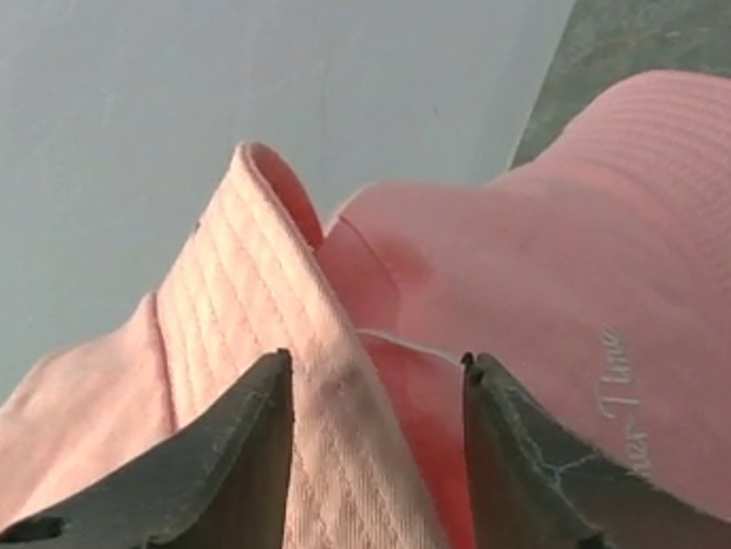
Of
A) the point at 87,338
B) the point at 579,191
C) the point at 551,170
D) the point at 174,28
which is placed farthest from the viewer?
the point at 87,338

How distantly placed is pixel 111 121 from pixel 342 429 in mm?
569

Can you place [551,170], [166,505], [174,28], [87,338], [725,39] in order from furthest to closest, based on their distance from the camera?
[87,338] → [174,28] → [725,39] → [551,170] → [166,505]

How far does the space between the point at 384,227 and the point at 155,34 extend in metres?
0.508

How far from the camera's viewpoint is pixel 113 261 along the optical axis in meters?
0.692

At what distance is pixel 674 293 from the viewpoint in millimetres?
211

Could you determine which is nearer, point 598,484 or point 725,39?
point 598,484

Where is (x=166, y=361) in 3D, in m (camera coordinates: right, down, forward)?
(-0.045, 0.020, 0.190)

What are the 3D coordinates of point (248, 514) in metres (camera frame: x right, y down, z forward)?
(-0.014, 0.029, 0.099)

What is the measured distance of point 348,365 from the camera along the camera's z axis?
5.69 inches

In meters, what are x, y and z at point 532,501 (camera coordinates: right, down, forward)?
(0.017, 0.023, 0.083)

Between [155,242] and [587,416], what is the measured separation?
0.563 metres

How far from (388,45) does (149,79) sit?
19.9cm

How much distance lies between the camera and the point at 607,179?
9.78 inches

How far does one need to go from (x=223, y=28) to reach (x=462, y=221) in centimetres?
50.3

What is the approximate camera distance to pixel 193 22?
0.653 meters

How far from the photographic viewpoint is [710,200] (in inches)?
9.04

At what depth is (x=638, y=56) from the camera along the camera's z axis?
548 millimetres

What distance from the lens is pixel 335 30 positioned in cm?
68.4

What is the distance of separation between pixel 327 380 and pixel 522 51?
63.9 centimetres

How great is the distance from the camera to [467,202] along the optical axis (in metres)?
0.222

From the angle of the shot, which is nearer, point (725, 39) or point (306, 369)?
point (306, 369)

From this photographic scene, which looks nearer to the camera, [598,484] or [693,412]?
[598,484]
